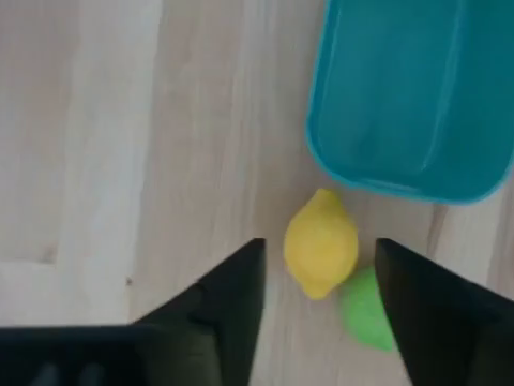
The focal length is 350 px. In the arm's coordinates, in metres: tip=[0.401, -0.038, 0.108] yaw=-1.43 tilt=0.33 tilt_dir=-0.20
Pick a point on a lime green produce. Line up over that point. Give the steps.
Lime green produce: at (367, 311)
Going straight down, the gripper lands at: (293, 224)
Gap right in the image ≈ 0.042 m
Gap up in the image ≈ -0.050 m
Image right, in the arm's axes = (cos(yaw), sin(yaw)) = (cos(-1.43), sin(-1.43)) = (0.140, -0.990)
Image up, in the arm's axes = (-sin(yaw), cos(yaw)) = (0.990, 0.140)
Move = gap right × image right + gap up × image up = 0.042 × (0.140, -0.990) + (-0.050) × (0.990, 0.140) = (-0.044, -0.049) m
Target = tip + move = (0.401, -0.038) + (-0.044, -0.049) = (0.357, -0.087) m
Distance to move = √((-0.044)² + (-0.049)²) = 0.066 m
Already lined up (within 0.02 m)? 0.066 ≥ 0.02, so no
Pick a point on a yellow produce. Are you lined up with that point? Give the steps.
Yellow produce: at (320, 241)
Going straight down, the gripper lands at: (293, 224)
Gap right in the image ≈ 0.014 m
Gap up in the image ≈ -0.009 m
Image right, in the arm's axes = (cos(yaw), sin(yaw)) = (cos(-1.43), sin(-1.43)) = (0.140, -0.990)
Image up, in the arm's axes = (-sin(yaw), cos(yaw)) = (0.990, 0.140)
Move = gap right × image right + gap up × image up = 0.014 × (0.140, -0.990) + (-0.009) × (0.990, 0.140) = (-0.007, -0.015) m
Target = tip + move = (0.401, -0.038) + (-0.007, -0.015) = (0.394, -0.053) m
Distance to move = √((-0.007)² + (-0.015)²) = 0.017 m
Lined up (within 0.02 m)? 0.017 < 0.02, so yes
